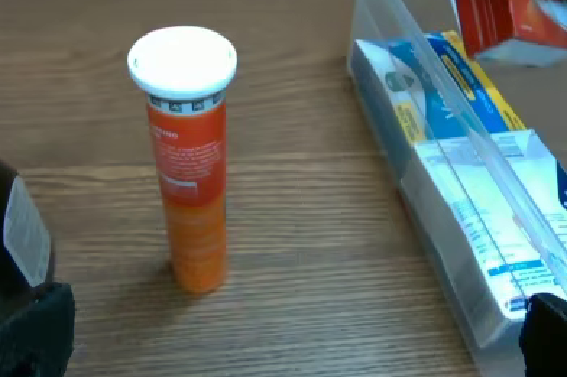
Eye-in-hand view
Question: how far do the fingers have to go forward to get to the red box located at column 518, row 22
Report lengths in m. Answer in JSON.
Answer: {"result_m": 0.158}

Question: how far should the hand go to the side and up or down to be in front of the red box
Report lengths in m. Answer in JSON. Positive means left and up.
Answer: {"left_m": -0.108, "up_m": 0.026}

